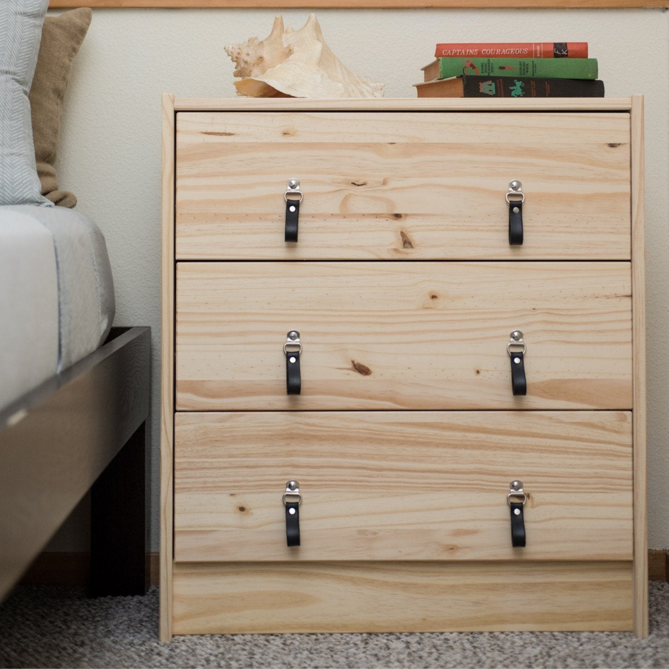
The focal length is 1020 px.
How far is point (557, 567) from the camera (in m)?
1.29
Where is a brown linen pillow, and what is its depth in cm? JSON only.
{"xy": [54, 93], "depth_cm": 145.7}
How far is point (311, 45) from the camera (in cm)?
135.9
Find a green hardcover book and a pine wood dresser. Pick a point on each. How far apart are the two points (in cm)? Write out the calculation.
Green hardcover book: at (512, 68), depth: about 133.2 cm
Pine wood dresser: at (401, 364), depth: about 127.3 cm
Difference in the image plane: about 41.3 cm
Depth difference = 133.2 - 127.3 = 5.9 cm
Total distance = sqrt(difference in the image plane^2 + depth difference^2) = sqrt(41.3^2 + 5.9^2) = 41.7 cm
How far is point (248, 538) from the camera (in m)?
1.27
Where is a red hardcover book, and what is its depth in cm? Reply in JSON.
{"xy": [514, 50], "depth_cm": 134.6}
